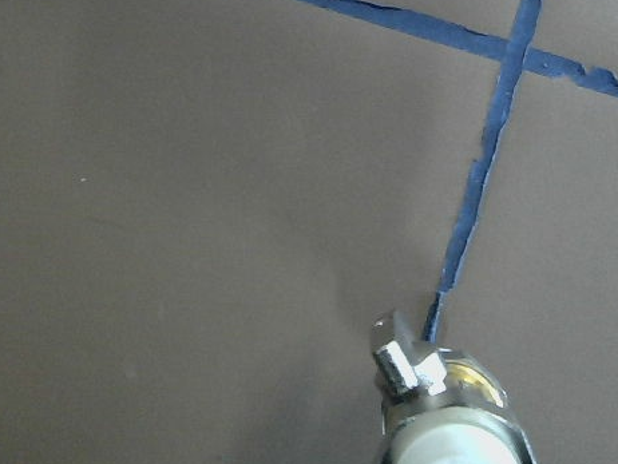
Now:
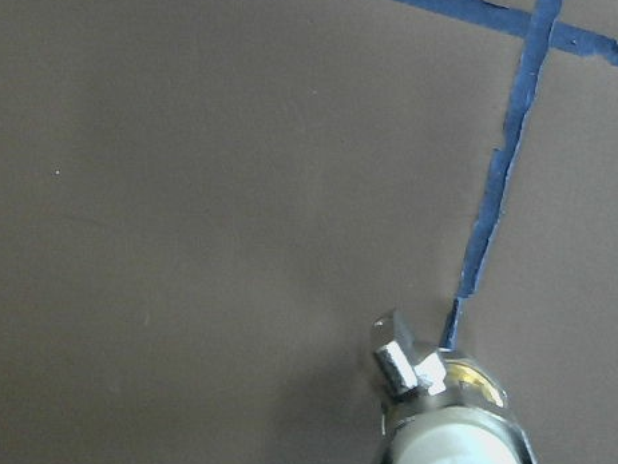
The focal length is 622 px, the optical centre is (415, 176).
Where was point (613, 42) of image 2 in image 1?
[579, 65]
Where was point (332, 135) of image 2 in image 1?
[330, 147]
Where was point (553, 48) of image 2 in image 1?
[526, 71]
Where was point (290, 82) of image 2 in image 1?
[293, 99]
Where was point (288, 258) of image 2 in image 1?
[290, 256]
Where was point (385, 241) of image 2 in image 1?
[377, 240]
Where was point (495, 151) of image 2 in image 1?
[474, 162]
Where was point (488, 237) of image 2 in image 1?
[468, 237]
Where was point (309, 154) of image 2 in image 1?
[310, 163]
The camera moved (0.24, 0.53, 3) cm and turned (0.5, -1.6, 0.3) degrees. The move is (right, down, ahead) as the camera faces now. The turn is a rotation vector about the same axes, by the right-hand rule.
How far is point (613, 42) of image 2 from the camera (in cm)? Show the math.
In image 1: (579, 65)
Lens distortion: small
Corrected for the turn = (579, 65) rotated by (-0.5, 1.6, -0.3) degrees = (597, 69)
Shift in y = 69 - 42 = 27 px
Pixels from centre = 69 - 176 = -107 px
Depth = (focal length × move down - pixels from centre × move ahead) / shift = (622 × 0.53 - (-107) × 3) / 27 = (329.66 - (-321)) / 27 = 650.66 / 27 = 24.1 cm
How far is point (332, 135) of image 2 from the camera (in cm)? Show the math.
In image 1: (330, 147)
Lens distortion: small
Corrected for the turn = (330, 147) rotated by (-0.5, 1.6, -0.3) degrees = (348, 153)
Shift in y = 153 - 135 = 18 px
Pixels from centre = 153 - 176 = -23 px
Depth = (focal length × move down - pixels from centre × move ahead) / shift = (622 × 0.53 - (-23) × 3) / 18 = (329.66 - (-69)) / 18 = 398.66 / 18 = 22.1 cm
